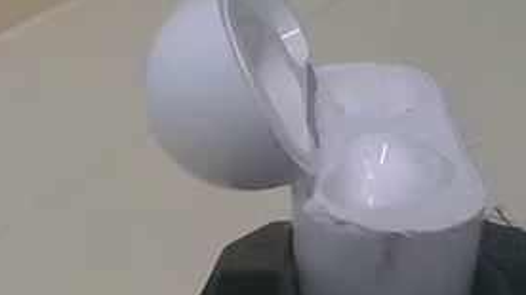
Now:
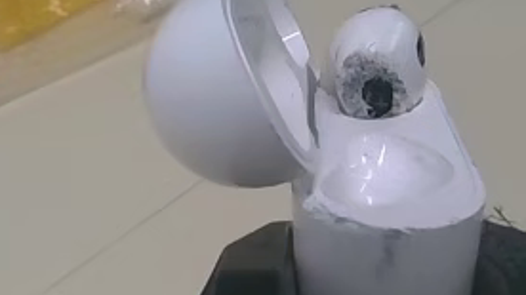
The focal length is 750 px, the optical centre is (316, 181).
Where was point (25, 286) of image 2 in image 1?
[5, 211]
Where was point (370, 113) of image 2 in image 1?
moved
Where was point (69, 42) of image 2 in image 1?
out of view
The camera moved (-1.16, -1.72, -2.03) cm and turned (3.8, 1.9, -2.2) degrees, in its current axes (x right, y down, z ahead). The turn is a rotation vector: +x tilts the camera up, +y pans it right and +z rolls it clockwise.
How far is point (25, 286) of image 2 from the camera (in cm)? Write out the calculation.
Match in image 1: (5, 211)
Lens distortion: small
With the camera's turn undone = (5, 211) rotated by (-3.8, -1.9, 2.2) degrees = (-28, 249)
Parallax in x = -28 − 25 = -53 px
Pixels from centre = -28 − 316 = -344 px
Depth = (focal length × move right − pixels from centre × move ahead) ÷ parallax = (750 × (-1.16) − (-344) × (-2.03)) ÷ (-53) = (-870 − 698.32) ÷ (-53) = -1568.32 ÷ (-53) = 29.6 cm
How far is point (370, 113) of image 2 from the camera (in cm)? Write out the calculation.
Match in image 1: it moved, so can't triangulate
Depth ≈ 8.1 cm
